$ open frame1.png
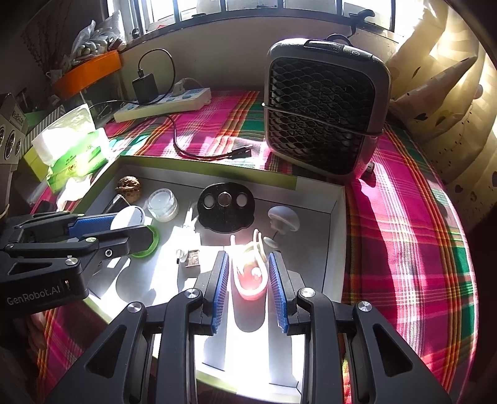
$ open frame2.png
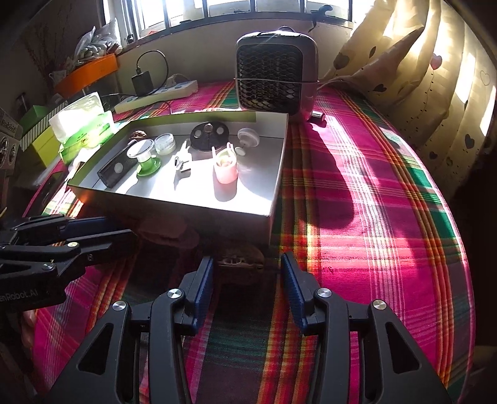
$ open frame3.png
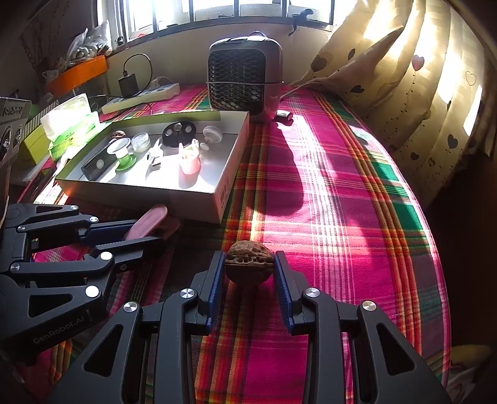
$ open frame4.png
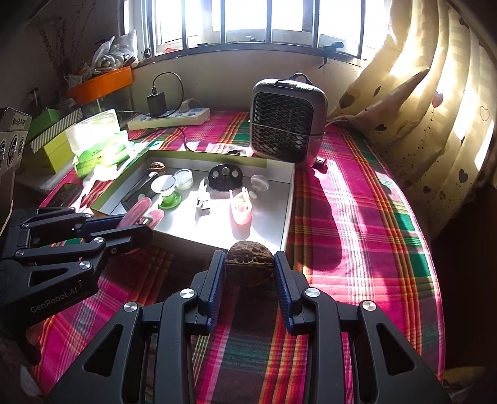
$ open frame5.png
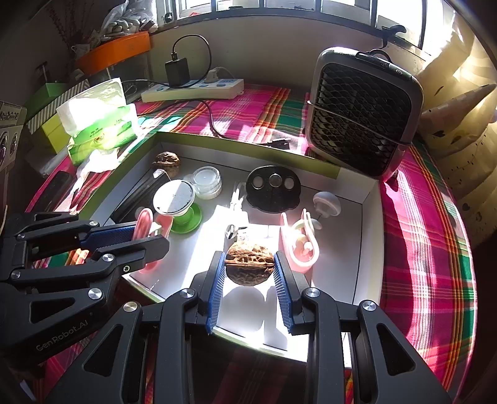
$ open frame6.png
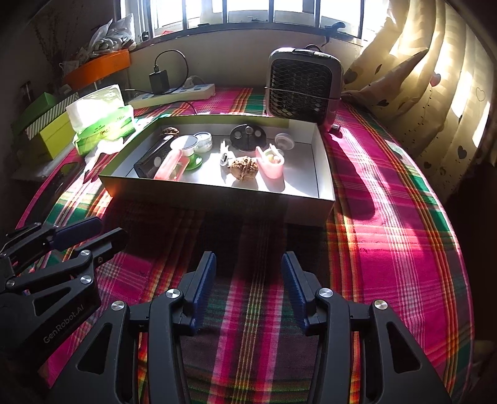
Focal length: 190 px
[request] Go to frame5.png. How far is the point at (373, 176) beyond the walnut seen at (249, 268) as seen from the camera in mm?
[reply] Around 62 millimeters deeper.
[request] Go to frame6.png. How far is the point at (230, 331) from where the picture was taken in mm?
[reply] Estimated at 109 millimeters.
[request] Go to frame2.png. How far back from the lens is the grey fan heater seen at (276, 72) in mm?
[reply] Depth: 189 millimeters.
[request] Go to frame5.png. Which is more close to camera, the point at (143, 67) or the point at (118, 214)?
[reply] The nearer one is the point at (118, 214).
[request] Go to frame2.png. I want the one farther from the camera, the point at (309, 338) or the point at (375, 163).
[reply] Farther: the point at (375, 163)
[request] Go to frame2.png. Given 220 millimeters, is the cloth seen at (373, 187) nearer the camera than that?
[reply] yes
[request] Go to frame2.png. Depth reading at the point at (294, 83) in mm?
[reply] Depth: 188 millimeters.
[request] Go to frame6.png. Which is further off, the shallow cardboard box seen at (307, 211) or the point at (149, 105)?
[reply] The farther one is the point at (149, 105).
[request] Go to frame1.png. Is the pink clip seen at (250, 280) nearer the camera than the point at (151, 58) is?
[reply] yes
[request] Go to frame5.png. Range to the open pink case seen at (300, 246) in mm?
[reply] About 130 millimeters from the camera.
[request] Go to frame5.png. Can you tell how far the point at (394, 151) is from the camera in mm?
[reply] 134 millimeters or so.
